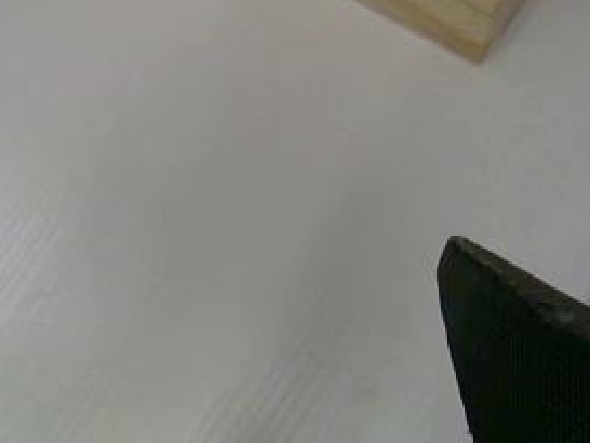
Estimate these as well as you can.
pixel (199, 223) distance to camera (cm)	35.5
deeper object, pixel (407, 206) vs pixel (541, 348)	pixel (407, 206)
measured depth of pixel (109, 299) (cm)	34.8
line length pixel (171, 405) to pixel (541, 348) (cm)	24.1
